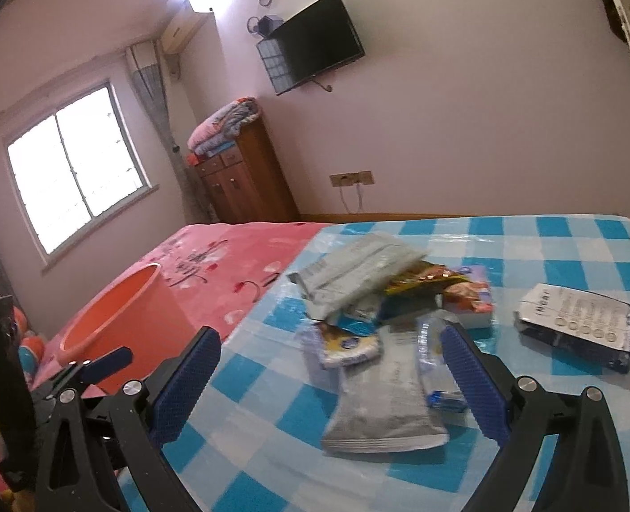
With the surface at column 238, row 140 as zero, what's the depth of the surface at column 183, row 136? 0.65 m
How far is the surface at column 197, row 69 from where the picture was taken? 2.06 m
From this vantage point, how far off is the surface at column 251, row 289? 0.69 m
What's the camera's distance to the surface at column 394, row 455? 0.16 m
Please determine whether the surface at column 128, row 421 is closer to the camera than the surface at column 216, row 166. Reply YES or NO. YES
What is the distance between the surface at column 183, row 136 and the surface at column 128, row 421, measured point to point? 3.08 m
